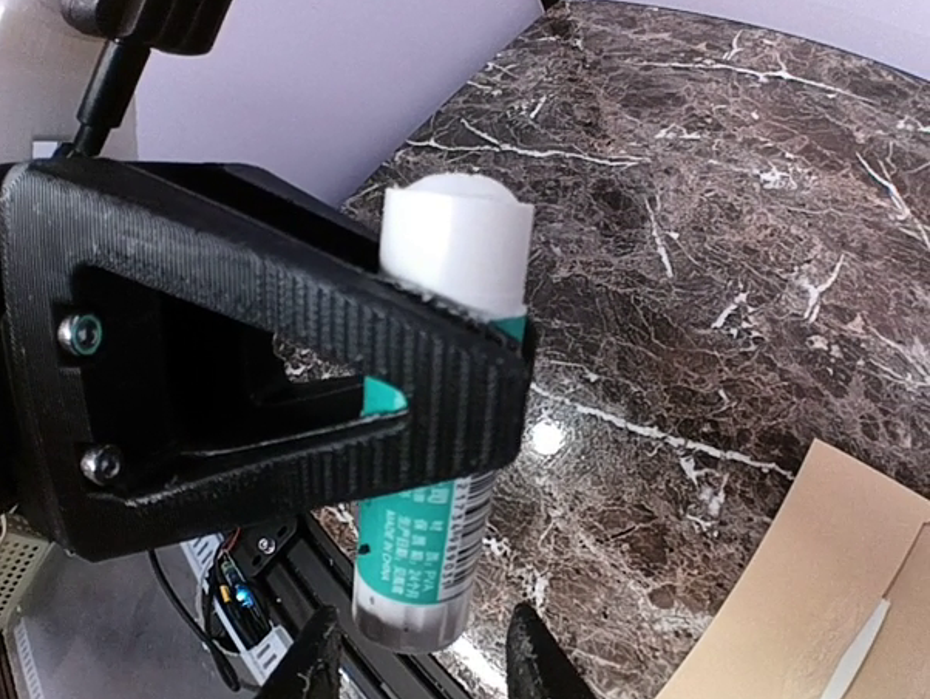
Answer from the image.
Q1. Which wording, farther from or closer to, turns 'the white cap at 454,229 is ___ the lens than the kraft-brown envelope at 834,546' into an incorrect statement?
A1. farther from

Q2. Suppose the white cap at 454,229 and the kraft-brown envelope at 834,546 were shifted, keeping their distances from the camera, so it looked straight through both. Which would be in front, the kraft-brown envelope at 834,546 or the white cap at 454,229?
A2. the white cap

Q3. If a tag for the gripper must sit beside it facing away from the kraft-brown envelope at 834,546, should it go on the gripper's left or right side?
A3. left

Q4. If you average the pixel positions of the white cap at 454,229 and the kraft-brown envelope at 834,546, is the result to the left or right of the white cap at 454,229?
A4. right

